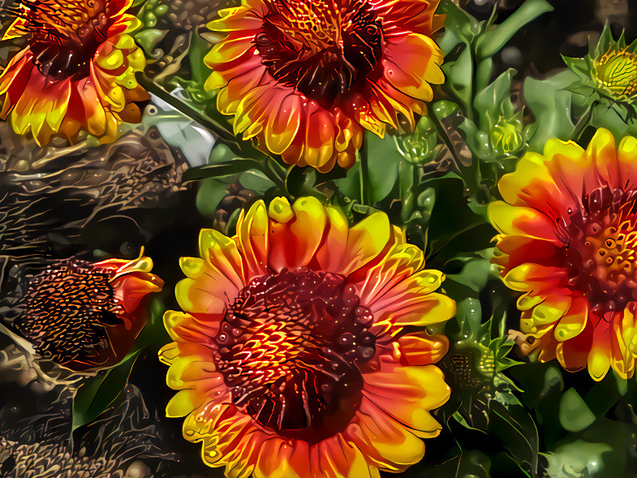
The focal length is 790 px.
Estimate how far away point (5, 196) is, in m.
0.219
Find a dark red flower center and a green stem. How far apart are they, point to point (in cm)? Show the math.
Dark red flower center: at (296, 352), depth ≈ 19.3 cm
Green stem: at (221, 132), depth ≈ 21.1 cm
Difference in the image plane ≈ 6.0 cm
Depth difference = 21.1 - 19.3 = 1.8 cm
Straight-line distance = √(difference in the image plane² + depth difference²) = √(6.0² + 1.8²) = 6.3 cm
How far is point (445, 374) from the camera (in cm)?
20.3
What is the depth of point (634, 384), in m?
0.205
